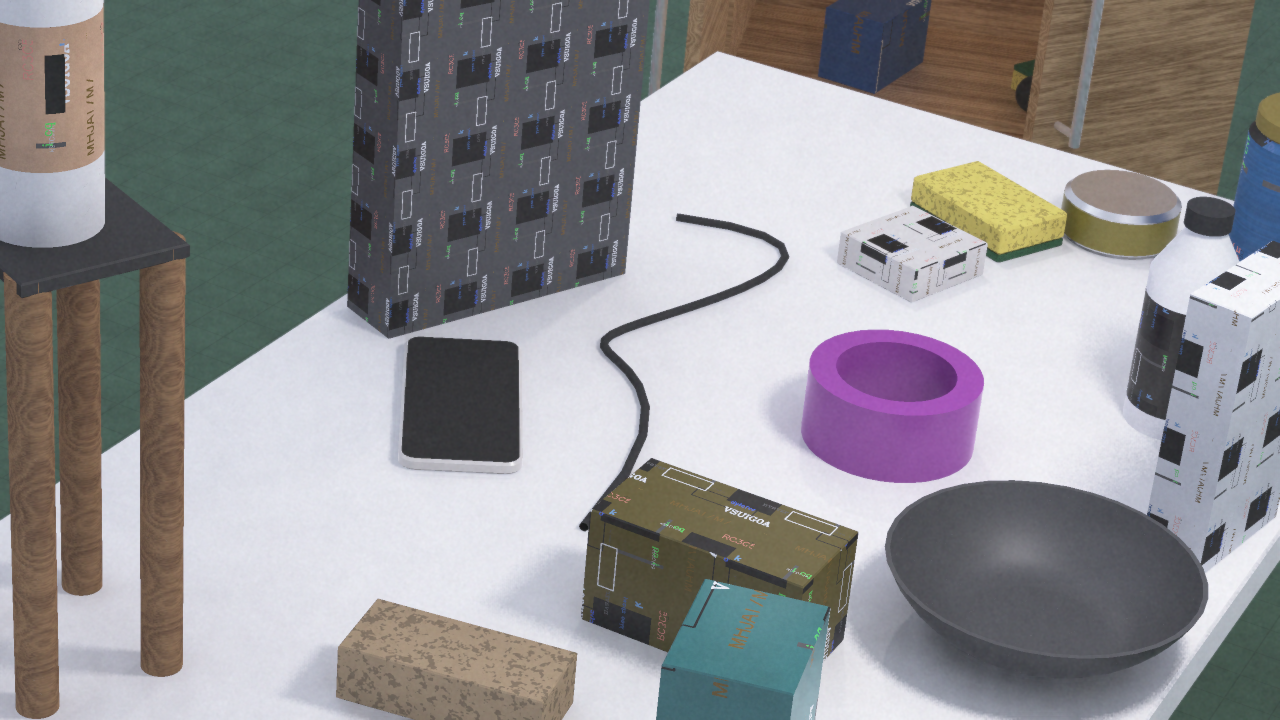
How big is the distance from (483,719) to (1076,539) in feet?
1.294

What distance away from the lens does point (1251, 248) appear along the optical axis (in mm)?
2006

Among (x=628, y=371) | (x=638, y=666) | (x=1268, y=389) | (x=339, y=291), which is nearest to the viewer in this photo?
(x=638, y=666)

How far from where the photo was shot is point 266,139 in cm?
428.6

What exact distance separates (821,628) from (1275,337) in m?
0.405

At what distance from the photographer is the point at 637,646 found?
1.588 metres

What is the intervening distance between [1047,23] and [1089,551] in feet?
3.931

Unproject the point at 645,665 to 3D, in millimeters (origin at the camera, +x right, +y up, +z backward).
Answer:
(3, -167, -1572)

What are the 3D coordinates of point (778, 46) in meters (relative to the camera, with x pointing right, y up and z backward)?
(0.152, 0.345, -3.160)

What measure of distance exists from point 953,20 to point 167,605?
1905 millimetres

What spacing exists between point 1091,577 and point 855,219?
1.597 feet

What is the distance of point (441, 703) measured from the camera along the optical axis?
149.9 centimetres

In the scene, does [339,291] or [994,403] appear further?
[339,291]

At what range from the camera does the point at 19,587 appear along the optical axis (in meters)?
1.448

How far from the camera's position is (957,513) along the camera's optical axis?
167.8 cm

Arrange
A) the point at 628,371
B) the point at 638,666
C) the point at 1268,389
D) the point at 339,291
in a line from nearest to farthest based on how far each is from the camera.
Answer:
the point at 638,666
the point at 1268,389
the point at 628,371
the point at 339,291

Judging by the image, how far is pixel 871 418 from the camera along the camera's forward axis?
1746mm

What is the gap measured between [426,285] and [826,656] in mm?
427

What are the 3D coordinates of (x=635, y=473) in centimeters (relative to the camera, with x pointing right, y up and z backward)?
(-0.3, -6.3, -160.7)

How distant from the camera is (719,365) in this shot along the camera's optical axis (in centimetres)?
187.7

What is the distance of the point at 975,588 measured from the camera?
1659 millimetres

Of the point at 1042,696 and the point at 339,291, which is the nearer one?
the point at 1042,696
